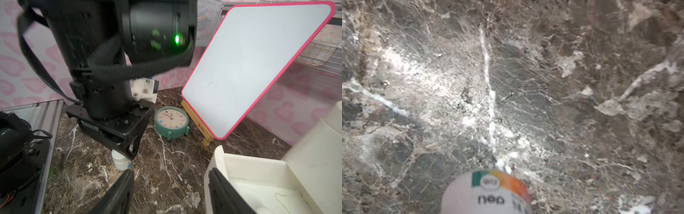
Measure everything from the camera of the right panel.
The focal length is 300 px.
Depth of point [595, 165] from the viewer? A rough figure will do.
0.23 metres.
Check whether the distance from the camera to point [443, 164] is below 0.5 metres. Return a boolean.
True
